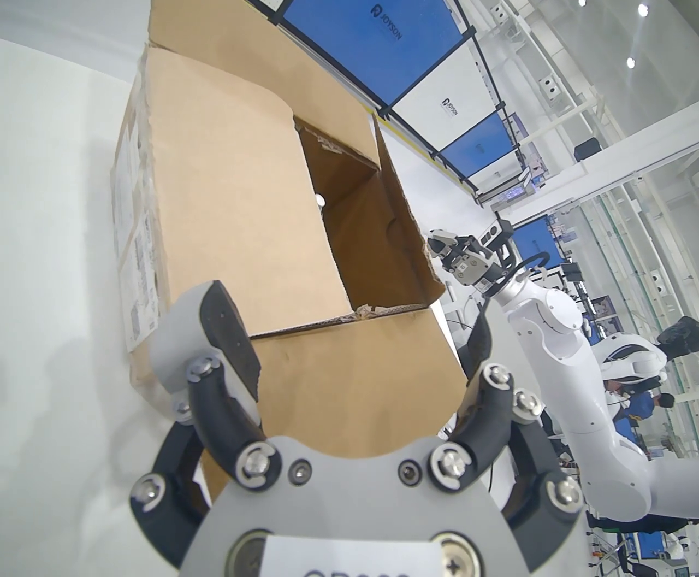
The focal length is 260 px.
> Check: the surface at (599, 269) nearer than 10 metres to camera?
Yes.
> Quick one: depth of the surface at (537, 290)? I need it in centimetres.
Approx. 42.2 centimetres.
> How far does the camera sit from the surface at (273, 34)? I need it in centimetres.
Approx. 28.2 centimetres.
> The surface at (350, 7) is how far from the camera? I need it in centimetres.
Approx. 183.8 centimetres.
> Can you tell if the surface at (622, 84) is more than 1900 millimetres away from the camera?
Yes.
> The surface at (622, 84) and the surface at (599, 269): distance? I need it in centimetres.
Approx. 369.2 centimetres.
